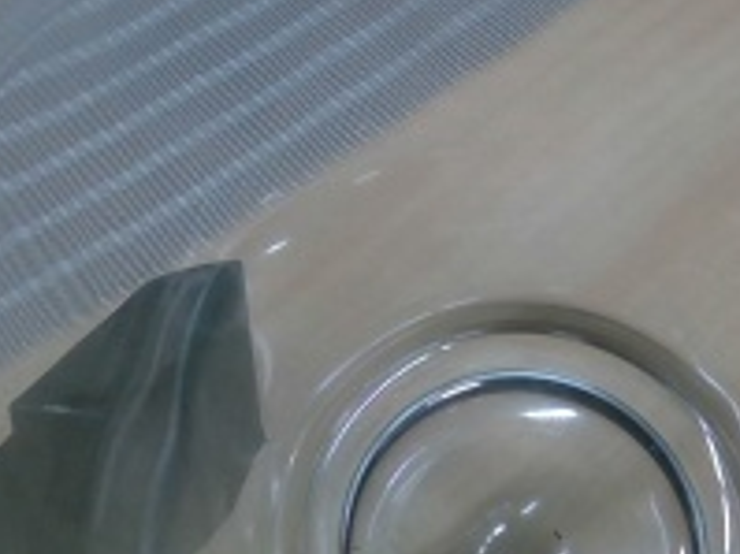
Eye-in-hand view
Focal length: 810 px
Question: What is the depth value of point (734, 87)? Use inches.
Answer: about 7.4 in

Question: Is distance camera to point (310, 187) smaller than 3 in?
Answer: no

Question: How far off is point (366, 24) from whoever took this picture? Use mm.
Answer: about 205 mm

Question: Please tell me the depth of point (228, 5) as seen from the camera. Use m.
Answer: about 0.211 m

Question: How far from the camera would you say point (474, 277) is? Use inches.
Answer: about 6.6 in

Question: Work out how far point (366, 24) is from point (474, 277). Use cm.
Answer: about 7.7 cm

